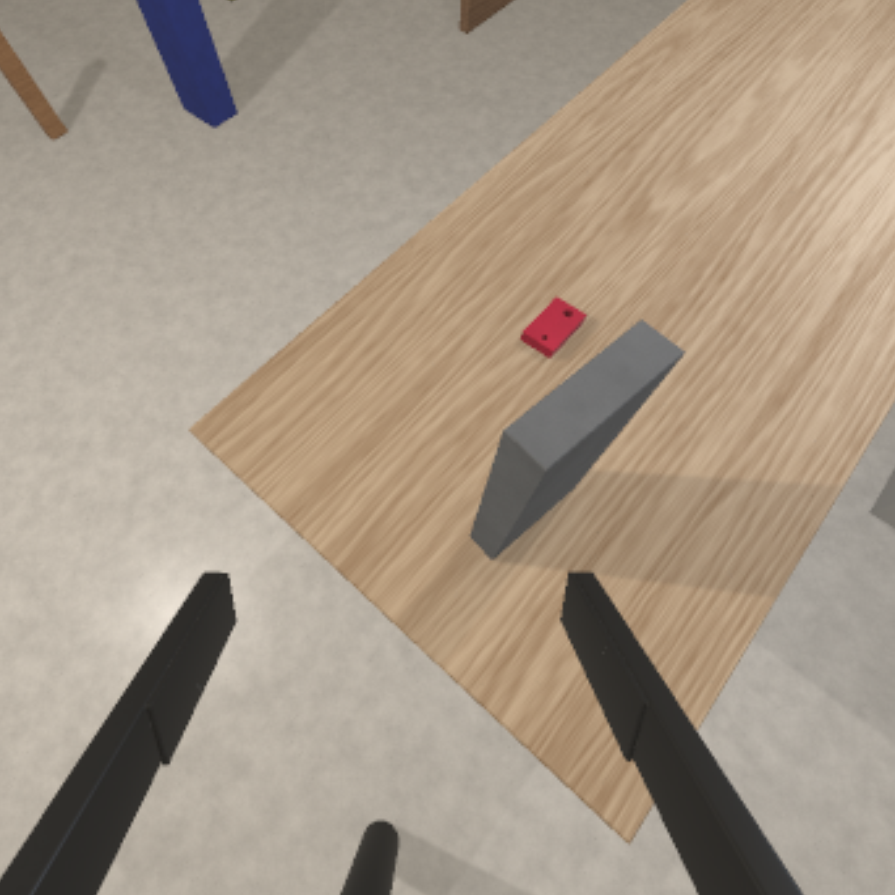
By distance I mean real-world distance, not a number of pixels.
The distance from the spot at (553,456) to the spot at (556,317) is 34 cm.
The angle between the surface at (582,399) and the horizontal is 0 deg.
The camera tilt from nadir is 26 deg.
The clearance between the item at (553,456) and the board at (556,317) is 13 cm.
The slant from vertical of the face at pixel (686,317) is 90 deg.
